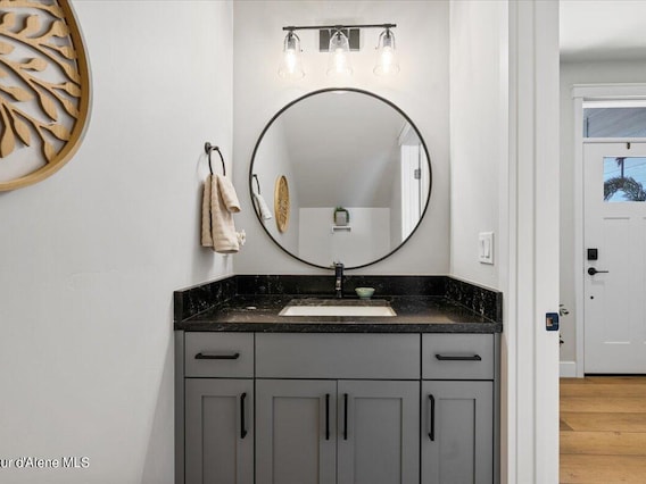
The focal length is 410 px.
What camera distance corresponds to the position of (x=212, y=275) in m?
1.89

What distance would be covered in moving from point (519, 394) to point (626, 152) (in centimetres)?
308

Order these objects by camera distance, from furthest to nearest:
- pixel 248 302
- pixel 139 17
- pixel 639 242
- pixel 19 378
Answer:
pixel 639 242 > pixel 248 302 > pixel 139 17 > pixel 19 378

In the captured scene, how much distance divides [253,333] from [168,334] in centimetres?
29

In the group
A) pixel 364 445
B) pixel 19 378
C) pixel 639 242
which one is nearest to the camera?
pixel 19 378

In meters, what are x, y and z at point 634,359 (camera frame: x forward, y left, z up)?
(3.40, -2.63, -0.99)

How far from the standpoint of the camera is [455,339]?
144cm

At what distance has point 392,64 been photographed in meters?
2.12

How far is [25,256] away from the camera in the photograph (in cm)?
86

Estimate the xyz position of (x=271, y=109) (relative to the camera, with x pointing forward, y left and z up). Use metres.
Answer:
(2.21, 0.27, 0.71)

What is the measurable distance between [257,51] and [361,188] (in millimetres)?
913

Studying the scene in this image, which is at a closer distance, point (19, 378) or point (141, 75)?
point (19, 378)

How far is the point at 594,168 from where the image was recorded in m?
3.42

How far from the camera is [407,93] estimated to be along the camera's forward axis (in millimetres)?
2172

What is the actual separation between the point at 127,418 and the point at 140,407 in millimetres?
68

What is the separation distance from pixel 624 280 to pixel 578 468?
205 cm

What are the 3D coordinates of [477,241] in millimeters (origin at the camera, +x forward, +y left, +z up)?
(1673, -634, 2)

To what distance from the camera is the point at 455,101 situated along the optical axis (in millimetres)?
2030

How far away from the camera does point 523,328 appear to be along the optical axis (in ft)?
4.36

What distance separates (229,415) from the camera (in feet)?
4.88

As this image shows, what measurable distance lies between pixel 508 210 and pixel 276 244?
1.24 metres

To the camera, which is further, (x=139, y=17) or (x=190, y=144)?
(x=190, y=144)

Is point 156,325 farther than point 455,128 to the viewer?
No
